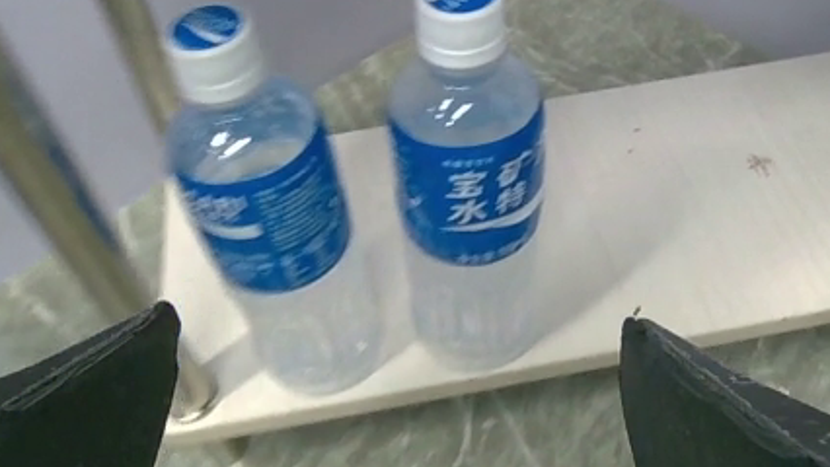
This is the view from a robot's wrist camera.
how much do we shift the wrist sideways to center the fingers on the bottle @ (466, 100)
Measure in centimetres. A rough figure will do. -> Best guess: 2 cm right.
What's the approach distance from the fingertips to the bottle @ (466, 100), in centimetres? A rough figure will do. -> 13 cm from the fingertips.
